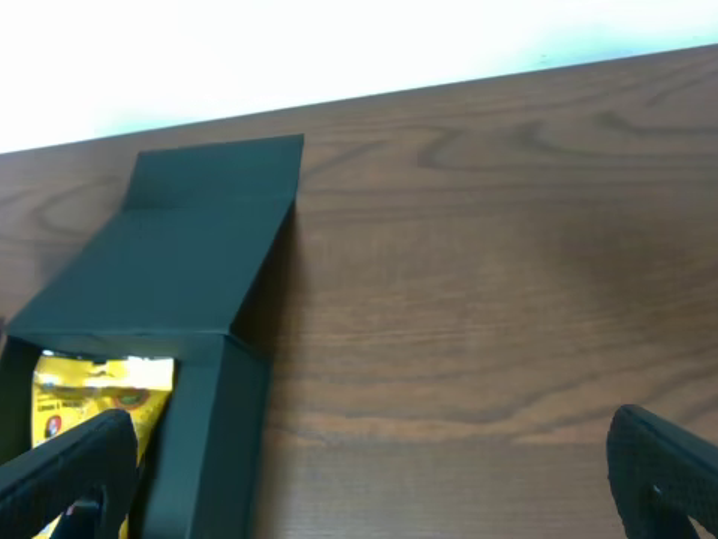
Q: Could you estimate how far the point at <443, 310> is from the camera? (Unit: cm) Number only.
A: 39.9
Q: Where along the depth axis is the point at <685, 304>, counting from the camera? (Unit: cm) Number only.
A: 35.8
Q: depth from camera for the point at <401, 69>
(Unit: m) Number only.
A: 0.503
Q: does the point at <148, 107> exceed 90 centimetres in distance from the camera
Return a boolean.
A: false
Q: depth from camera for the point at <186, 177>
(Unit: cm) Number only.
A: 52.8
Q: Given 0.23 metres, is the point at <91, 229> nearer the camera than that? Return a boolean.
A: false
